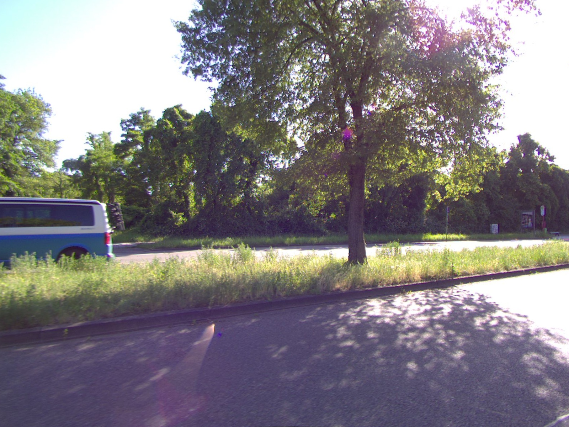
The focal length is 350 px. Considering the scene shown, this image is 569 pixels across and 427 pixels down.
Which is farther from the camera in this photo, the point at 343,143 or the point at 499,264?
the point at 499,264

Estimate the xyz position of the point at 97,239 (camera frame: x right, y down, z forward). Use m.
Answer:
(-5.07, 0.68, 9.62)

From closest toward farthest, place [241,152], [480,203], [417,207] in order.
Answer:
[241,152] < [417,207] < [480,203]

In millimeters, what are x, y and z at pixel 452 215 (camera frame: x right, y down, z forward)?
(21143, 276, 43538)

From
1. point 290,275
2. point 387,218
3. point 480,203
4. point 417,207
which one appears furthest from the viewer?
point 480,203

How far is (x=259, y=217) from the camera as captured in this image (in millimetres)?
30178

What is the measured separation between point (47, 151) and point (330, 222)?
104 ft

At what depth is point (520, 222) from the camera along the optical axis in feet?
130

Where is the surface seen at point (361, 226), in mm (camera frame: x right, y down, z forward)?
(1915, 304, 8673)

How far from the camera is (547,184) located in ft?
165

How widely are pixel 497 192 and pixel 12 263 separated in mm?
53940

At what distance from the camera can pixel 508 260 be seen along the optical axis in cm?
1013

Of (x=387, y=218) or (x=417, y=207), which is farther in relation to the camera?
(x=417, y=207)

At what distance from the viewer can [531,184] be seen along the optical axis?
4851 centimetres

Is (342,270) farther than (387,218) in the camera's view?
No

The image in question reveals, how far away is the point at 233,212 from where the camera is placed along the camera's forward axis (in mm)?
29510

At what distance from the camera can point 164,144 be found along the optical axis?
90.3 ft

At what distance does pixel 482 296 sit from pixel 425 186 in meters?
33.2

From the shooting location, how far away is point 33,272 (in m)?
7.44

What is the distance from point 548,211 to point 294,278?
5683 cm

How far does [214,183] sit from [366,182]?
18.2m

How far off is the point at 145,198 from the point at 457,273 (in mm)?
35944

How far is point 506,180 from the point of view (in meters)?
49.6
